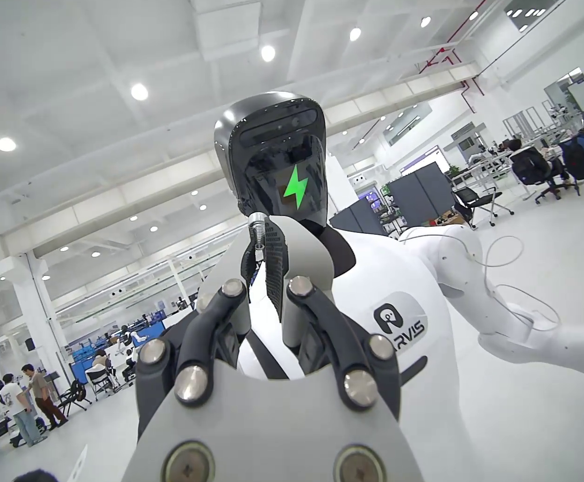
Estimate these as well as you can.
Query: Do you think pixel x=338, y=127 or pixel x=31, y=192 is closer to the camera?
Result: pixel x=31, y=192
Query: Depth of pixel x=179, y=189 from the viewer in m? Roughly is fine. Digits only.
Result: 4.7
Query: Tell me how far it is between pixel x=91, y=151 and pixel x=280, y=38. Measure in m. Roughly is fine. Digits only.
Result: 3.8
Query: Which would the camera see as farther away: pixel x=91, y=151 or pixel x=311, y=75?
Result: pixel x=311, y=75
